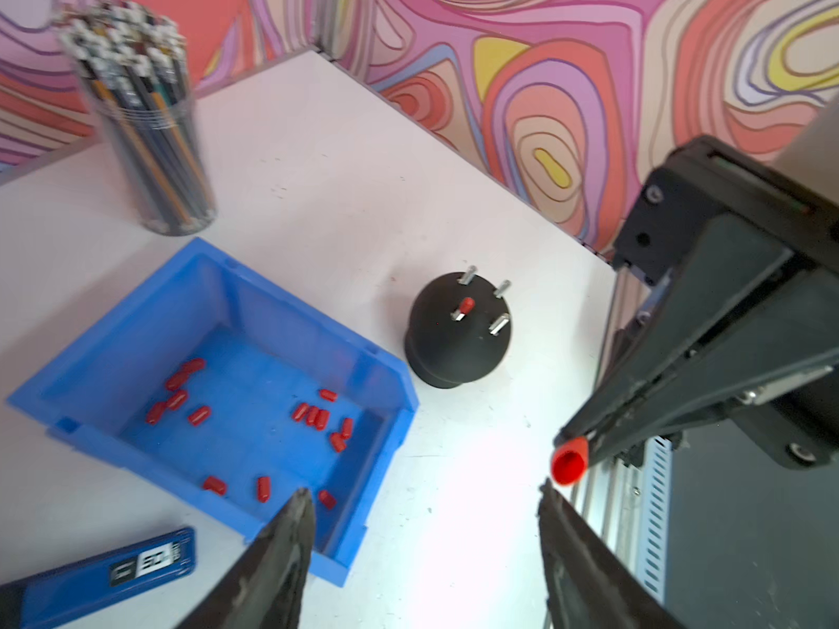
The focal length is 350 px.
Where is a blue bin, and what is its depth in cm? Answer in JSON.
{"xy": [206, 308], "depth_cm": 34.2}
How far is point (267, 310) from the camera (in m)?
0.326
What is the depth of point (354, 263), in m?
0.470
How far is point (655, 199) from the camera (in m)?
0.129
